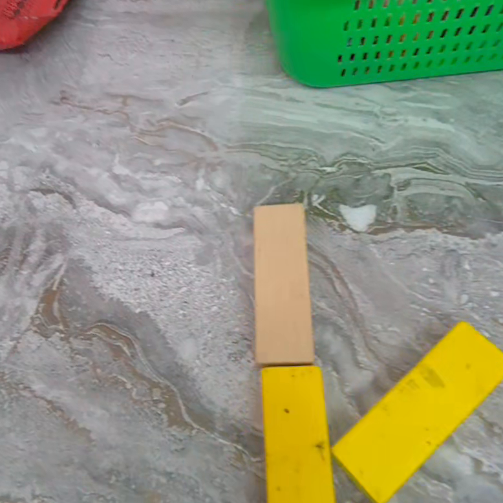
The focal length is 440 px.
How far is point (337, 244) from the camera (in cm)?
25.4
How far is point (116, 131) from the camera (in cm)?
31.4
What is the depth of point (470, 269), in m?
0.236
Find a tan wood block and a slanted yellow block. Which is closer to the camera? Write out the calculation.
Tan wood block: at (281, 262), depth: about 23.9 cm
Slanted yellow block: at (454, 378), depth: about 20.3 cm
Compare the depths: 20.3 < 23.9
Closer: slanted yellow block
